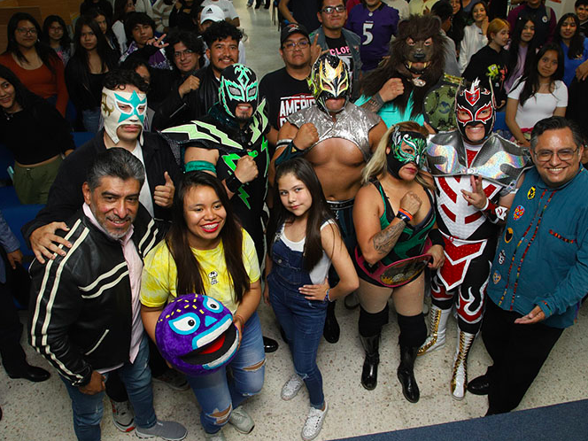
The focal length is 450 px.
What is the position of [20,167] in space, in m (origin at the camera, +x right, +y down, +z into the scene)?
(-2.08, -0.40, 3.47)

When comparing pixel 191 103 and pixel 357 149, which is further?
pixel 191 103

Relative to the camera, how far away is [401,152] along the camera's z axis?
7.56 feet

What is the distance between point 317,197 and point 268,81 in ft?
5.11

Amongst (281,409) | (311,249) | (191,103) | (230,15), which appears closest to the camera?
(311,249)

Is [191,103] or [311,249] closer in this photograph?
[311,249]

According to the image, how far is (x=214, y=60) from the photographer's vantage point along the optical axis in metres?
3.25

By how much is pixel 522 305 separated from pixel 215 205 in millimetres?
1659

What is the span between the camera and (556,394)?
277 centimetres

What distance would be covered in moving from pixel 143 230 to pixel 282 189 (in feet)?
2.26

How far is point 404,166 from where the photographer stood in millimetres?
2320

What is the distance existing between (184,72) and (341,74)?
5.55 feet

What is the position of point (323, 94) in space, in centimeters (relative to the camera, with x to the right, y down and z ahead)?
(18, -75, 269)

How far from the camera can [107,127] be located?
240cm

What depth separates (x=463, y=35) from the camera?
5952 mm

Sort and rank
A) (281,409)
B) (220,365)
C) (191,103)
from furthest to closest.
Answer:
(191,103)
(281,409)
(220,365)

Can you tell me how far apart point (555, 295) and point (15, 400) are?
311 centimetres

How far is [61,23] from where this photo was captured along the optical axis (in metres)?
4.96

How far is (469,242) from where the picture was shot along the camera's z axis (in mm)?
2611

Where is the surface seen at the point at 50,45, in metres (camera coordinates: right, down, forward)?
(-2.66, -1.91, 4.99)

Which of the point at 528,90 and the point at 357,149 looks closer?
the point at 357,149

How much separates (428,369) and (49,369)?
248 cm

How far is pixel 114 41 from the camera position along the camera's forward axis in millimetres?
5514
